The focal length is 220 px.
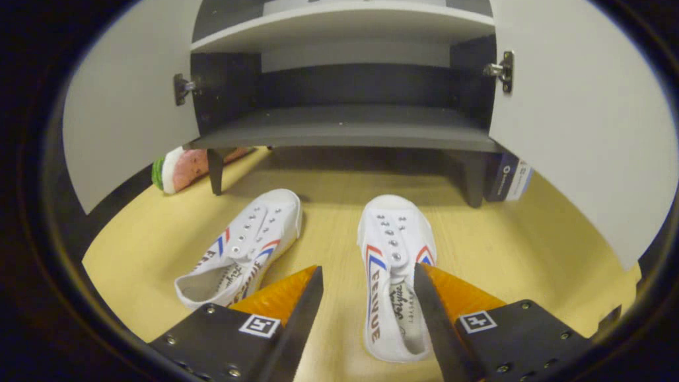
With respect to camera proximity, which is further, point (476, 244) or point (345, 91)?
point (345, 91)

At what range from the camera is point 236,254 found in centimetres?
19.1

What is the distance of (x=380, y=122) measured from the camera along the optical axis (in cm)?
28.1

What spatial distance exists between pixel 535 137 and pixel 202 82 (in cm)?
48.3

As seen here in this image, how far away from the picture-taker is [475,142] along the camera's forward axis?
0.202 m

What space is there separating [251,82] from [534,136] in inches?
21.68

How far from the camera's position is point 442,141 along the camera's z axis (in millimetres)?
212

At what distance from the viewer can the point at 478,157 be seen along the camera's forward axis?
235 millimetres

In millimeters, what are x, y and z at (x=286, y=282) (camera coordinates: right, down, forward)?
(-37, 69, 126)

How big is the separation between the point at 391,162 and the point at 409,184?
84 mm

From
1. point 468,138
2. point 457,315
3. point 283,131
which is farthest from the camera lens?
point 283,131

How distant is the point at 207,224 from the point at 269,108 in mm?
350

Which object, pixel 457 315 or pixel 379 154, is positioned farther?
pixel 379 154

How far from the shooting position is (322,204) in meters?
0.314

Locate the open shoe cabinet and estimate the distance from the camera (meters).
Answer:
[351,129], 0.259 meters

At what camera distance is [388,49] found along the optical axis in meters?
0.368

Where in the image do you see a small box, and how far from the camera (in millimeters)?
(509, 179), 247 millimeters

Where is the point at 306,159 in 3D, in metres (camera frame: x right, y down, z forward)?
(-0.072, -0.077, 0.454)

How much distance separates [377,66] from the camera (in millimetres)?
399
